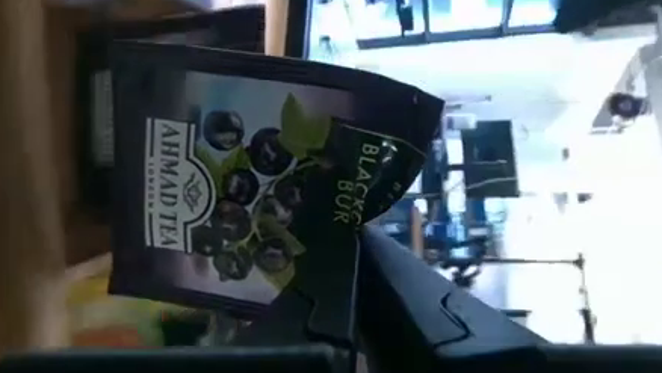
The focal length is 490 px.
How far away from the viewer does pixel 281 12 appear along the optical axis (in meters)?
0.459

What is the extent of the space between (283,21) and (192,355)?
463 mm

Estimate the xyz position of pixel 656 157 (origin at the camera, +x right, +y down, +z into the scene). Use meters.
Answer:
(2.356, -0.211, 3.602)

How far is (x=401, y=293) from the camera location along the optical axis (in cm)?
7.3

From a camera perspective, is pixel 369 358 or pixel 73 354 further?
pixel 369 358

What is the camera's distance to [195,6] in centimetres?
17.9

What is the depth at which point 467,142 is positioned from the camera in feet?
11.464

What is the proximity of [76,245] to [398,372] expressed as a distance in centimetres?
11.5

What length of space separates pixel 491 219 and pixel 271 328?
3969 millimetres

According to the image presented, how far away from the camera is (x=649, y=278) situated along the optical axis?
3507 mm

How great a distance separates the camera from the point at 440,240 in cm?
375.0

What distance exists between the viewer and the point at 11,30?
12.2cm

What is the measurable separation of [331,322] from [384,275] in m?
0.018

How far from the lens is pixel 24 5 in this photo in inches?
4.90

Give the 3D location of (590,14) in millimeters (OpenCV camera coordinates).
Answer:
(95, -63, 180)

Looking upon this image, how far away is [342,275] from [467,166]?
11.414ft

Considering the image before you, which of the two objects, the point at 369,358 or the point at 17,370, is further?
the point at 369,358

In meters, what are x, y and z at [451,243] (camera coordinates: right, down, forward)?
(0.895, 0.426, 3.738)

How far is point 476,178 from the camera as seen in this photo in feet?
11.039

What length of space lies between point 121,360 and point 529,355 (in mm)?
30
